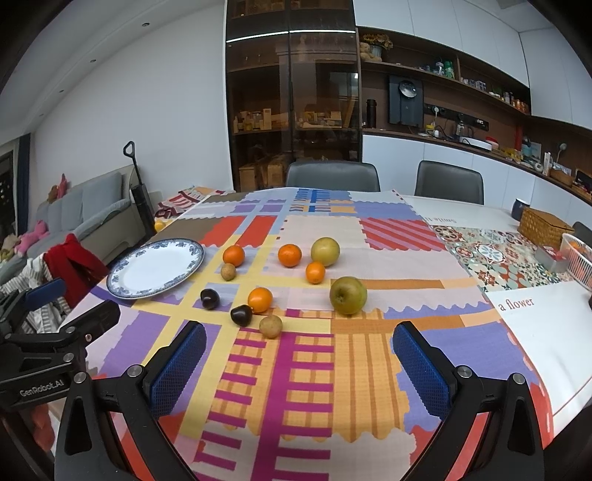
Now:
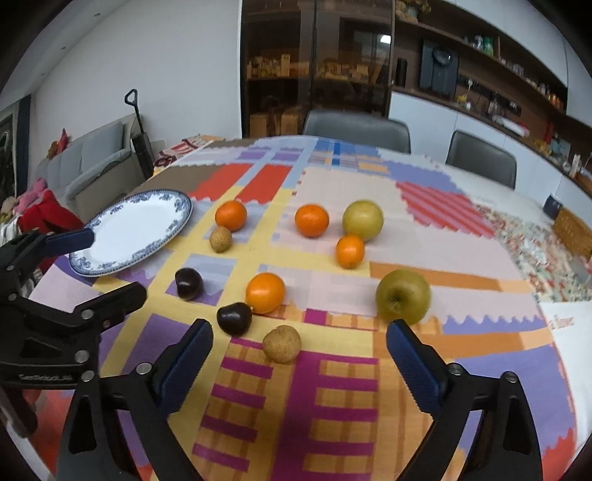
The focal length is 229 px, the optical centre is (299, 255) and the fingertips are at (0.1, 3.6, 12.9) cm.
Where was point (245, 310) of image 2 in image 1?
[248, 309]
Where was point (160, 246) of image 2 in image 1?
[184, 278]
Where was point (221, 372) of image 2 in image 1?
[234, 347]
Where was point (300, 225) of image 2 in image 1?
[281, 259]
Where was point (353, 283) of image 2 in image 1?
[318, 292]
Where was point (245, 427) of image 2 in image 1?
[249, 376]
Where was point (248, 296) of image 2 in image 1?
[249, 301]
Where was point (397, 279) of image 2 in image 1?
[339, 282]
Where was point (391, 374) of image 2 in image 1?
[343, 343]
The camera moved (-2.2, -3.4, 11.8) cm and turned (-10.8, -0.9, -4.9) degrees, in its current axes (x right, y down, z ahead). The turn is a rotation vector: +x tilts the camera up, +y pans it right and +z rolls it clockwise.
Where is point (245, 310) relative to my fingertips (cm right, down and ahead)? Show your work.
Same point in image 1: (248, 309)
Lens distortion: small
With the camera's turn undone = (248, 309) rotated by (10.8, 0.9, 4.9) degrees = (250, 261)
Parallax in y = 261 - 310 = -49 px
Pixels from centre = 261 - 255 = 6 px
Depth = (focal length * move down - pixels from centre * move ahead) / parallax = (229 * (-3.4) - 6 * 11.8) / (-49) = (-778.6 - 70.8) / (-49) = -849.4 / (-49) = 17.3 cm
Right of the camera ~ -4.3 cm
Down from the camera ~ 4.4 cm
From the fingertips = (right, down, depth) - fingertips = (-4.3, 4.4, 17.3) - (0.1, 3.6, 12.9) = (-4.4, 0.8, 4.4) cm
Between the fingers? no
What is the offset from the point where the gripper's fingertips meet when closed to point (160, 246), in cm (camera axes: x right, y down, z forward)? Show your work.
Same point in image 1: (184, 278)
Lens distortion: too large to triangulate
Estimated depth ~ 23.0 cm
Right of the camera ~ -16.2 cm
Down from the camera ~ -1.0 cm
From the fingertips = (right, down, depth) - fingertips = (-16.2, -1.0, 23.0) - (0.1, 3.6, 12.9) = (-16.3, -4.6, 10.1) cm
Between the fingers? no
